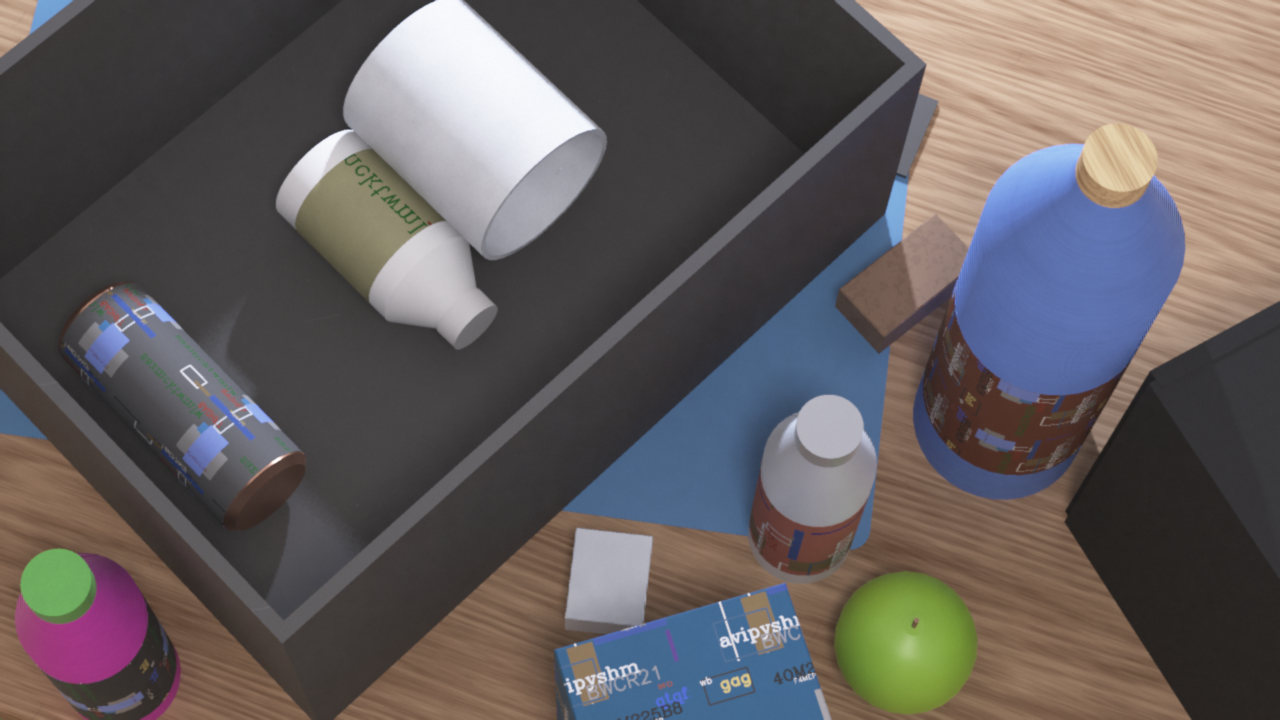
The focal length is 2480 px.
Query: Is the block near (608, 581) more than 0.5 meters from where the picture was taken? Yes or no?
Result: yes
Query: Measure how far the block near (608, 581) and the surface at (824, 271) are from each other. [metres]
Result: 0.21 meters
Query: Does the camera see the bottle near (811, 491) from a shorter distance than the surface at (980, 33)? Yes or no?
Result: yes
Query: Report the depth value at the surface at (824, 271). [metres]
Result: 1.31 meters
Query: Is the surface at (1204, 706) less than 2.3 meters out from the lens? Yes or no?
Result: yes
Query: how far apart the surface at (208, 310) and the bottle near (811, 491)
[metres]
Result: 0.35 meters
Query: distance from camera to the surface at (106, 250) (metres)?
Result: 1.30 meters
